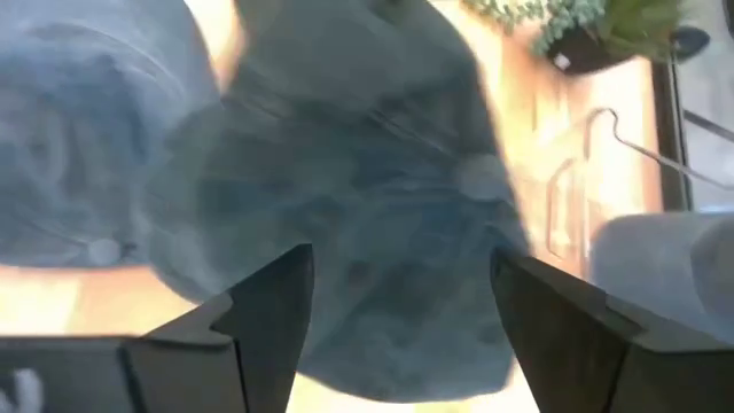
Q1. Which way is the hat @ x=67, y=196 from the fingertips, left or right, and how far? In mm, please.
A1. About 184 mm left.

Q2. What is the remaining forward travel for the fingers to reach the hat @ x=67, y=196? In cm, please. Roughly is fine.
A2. About 10 cm, forward only.

